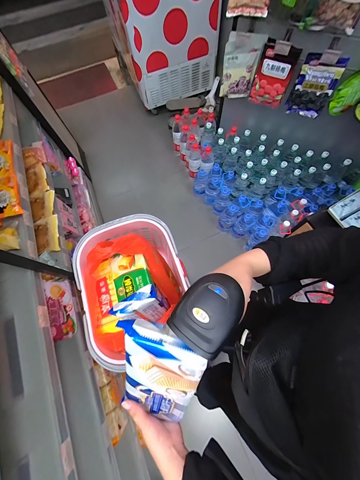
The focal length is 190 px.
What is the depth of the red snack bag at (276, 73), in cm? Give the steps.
Edges: (284, 41), (264, 104)
True size ≈ 30.1 cm
Apparent size = sqrt((284 - 264)^2 + (104 - 41)^2) = 66 px
Distance = focal length * true size / apparent size = 190 * 30.1 / 66 = 86.7 cm
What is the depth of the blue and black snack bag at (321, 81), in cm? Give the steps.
Edges: (326, 53), (299, 114)
True size ≈ 29.8 cm
Apparent size = sqrt((326 - 299)^2 + (114 - 53)^2) = 67 px
Distance = focal length * true size / apparent size = 190 * 29.8 / 67 = 84.5 cm
